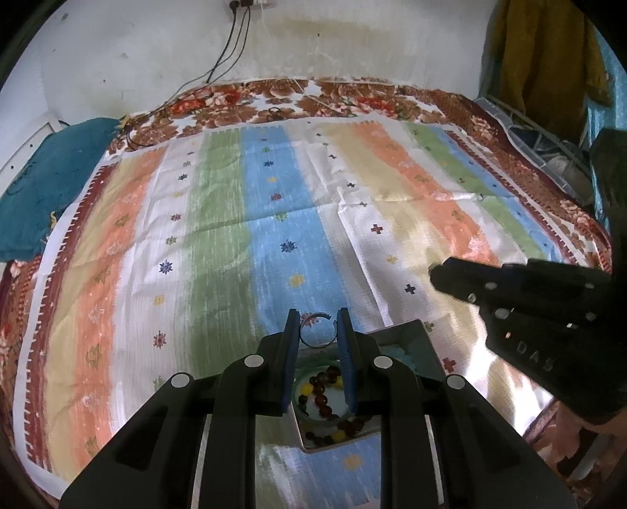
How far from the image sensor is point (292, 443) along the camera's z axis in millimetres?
184

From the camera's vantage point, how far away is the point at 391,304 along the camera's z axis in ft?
0.96

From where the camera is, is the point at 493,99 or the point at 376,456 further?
the point at 493,99

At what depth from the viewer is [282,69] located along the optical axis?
69.7cm

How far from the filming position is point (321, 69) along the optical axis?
2.391ft

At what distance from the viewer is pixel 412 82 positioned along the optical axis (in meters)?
0.82

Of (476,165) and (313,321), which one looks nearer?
(313,321)

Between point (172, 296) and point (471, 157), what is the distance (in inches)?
34.37

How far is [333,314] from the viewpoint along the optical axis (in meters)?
0.28

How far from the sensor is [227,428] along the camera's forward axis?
0.151 feet

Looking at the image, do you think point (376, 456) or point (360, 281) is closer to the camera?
point (376, 456)

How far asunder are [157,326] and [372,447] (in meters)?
0.28

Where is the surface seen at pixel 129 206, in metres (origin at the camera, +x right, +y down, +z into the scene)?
(-0.389, -0.108, 0.378)

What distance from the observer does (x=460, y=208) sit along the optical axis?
42.8 centimetres

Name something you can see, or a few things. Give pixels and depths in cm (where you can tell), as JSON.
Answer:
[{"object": "striped cloth", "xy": [274, 219], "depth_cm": 37.0}, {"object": "thin open silver ring", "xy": [318, 345]}, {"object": "floral blanket", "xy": [314, 98], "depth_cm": 70.3}, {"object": "metal tray", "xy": [408, 333], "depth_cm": 22.7}, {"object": "teal pillow", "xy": [47, 184]}]

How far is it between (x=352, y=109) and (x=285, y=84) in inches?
10.77

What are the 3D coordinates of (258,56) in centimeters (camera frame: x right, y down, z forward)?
(-21.8, -74.0, 63.1)

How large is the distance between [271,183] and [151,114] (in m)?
0.69
